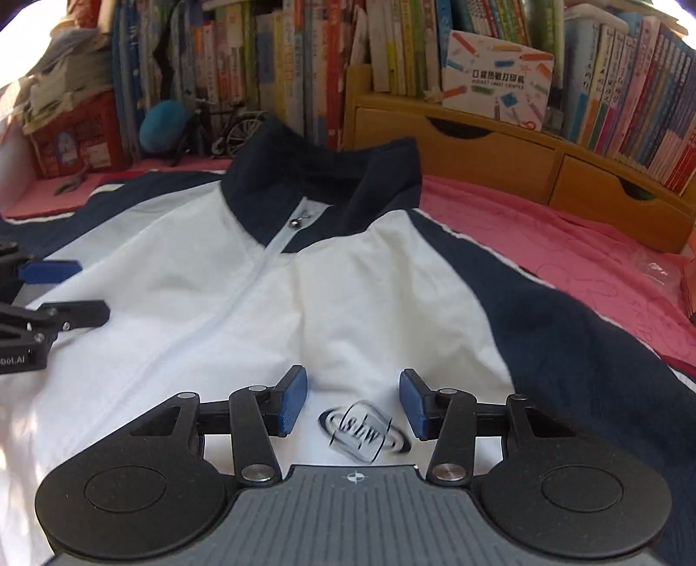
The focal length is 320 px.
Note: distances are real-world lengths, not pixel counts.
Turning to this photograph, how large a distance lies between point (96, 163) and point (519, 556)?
0.652 metres

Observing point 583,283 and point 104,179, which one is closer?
point 583,283

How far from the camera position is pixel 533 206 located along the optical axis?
0.307m

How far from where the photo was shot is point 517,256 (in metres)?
0.260

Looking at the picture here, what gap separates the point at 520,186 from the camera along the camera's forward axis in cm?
32.2

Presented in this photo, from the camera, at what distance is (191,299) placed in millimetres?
182

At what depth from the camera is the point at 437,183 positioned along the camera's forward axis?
33.2 cm

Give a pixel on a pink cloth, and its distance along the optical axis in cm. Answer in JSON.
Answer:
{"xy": [566, 244], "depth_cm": 27.9}

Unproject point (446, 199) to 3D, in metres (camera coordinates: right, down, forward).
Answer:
(0.095, -0.106, 0.321)

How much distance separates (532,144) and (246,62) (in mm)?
368

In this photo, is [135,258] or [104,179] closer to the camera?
[135,258]

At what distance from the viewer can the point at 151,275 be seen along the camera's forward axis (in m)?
0.185

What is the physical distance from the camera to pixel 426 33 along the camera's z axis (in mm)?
286

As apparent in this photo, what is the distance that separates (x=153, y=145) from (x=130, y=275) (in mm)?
281

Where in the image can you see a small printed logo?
(363,431)

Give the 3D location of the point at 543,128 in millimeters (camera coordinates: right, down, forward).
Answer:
(213, -196, 288)

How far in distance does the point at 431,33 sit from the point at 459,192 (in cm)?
20.8

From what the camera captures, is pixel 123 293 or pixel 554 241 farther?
pixel 554 241

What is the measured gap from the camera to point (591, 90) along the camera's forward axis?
237 millimetres
